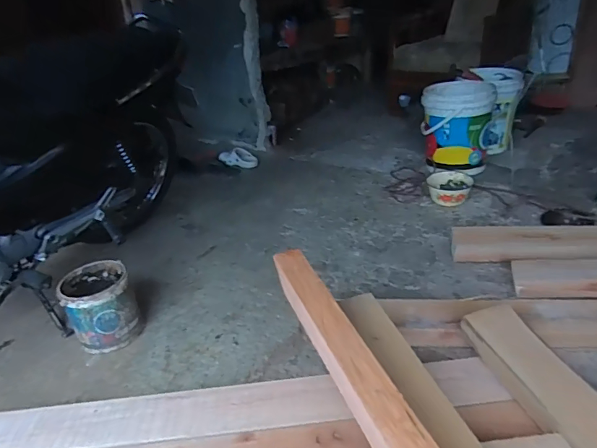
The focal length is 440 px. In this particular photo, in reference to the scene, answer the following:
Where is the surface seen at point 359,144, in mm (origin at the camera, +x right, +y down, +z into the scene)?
(329, -427, 2362)

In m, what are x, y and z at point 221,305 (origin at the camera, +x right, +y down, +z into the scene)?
(-0.236, 0.250, 1.344)

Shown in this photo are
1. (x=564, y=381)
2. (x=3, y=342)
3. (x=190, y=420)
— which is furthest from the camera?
(x=3, y=342)

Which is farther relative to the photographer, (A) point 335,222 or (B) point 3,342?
(A) point 335,222

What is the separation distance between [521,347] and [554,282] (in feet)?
1.355

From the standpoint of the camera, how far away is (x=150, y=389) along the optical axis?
108.7 centimetres

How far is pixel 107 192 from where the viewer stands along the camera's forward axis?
1.442 m

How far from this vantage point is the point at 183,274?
1491 millimetres

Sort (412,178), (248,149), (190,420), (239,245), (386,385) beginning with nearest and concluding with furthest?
1. (386,385)
2. (190,420)
3. (239,245)
4. (412,178)
5. (248,149)

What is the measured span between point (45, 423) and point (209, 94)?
1.953 m

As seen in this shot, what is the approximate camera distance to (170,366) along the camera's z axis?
1136mm

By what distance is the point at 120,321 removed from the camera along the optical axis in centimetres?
119.3

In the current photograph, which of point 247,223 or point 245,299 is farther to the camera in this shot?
point 247,223

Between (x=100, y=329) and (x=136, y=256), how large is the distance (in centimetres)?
43.6

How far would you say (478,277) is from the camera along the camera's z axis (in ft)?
4.433

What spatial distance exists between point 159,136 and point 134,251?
456 mm

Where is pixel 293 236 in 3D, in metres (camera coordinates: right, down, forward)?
(-0.021, 0.048, 1.668)

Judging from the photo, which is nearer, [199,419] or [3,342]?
[199,419]

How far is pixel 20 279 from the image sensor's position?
1244 millimetres

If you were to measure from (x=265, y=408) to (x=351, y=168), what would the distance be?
1.497 metres

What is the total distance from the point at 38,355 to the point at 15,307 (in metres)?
0.177

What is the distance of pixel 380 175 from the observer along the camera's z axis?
2.071 meters

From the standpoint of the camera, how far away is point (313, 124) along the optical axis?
2.797 meters
